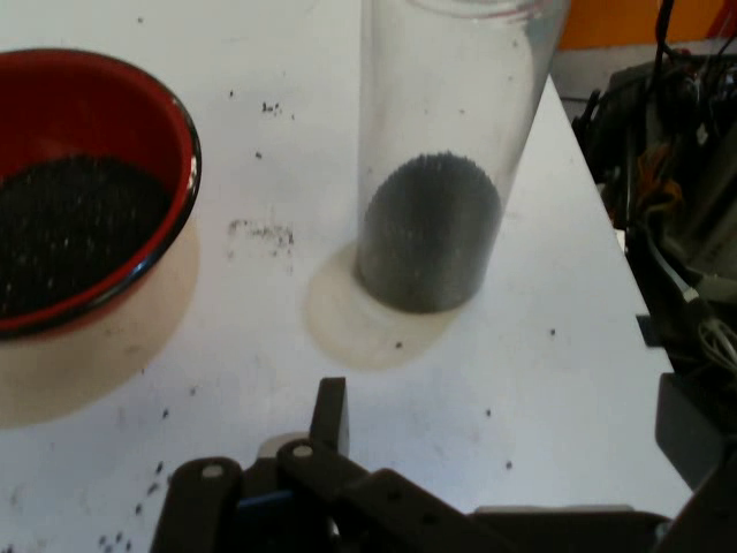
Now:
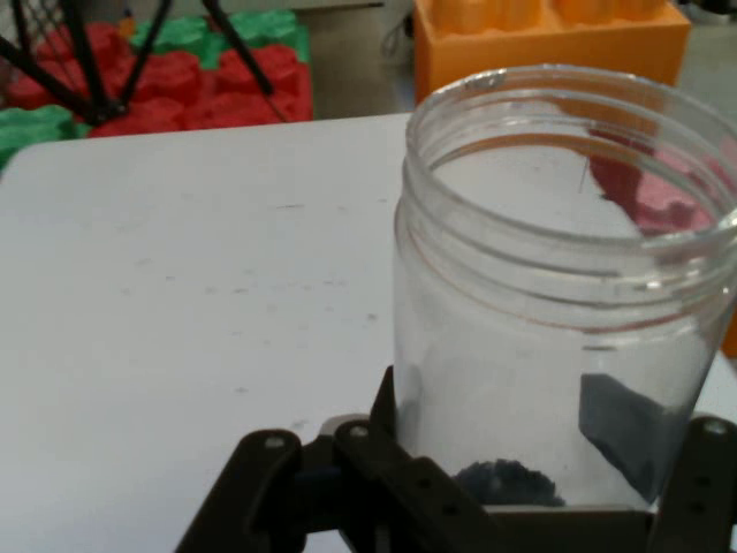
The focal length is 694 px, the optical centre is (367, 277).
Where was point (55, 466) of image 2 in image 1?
out of view
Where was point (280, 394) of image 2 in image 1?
out of view
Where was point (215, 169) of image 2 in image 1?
out of view
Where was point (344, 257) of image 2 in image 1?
out of view
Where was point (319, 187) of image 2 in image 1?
out of view
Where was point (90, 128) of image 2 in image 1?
out of view
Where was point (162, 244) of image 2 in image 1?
out of view
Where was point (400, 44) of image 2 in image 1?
out of view
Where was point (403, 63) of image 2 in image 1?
out of view
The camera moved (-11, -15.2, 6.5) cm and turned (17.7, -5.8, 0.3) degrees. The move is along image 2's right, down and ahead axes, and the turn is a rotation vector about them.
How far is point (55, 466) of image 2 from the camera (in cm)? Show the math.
In image 1: out of view, so can't triangulate
Estimated depth ≈ 44.9 cm
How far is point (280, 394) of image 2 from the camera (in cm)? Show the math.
In image 1: out of view, so can't triangulate
Estimated depth ≈ 48.4 cm
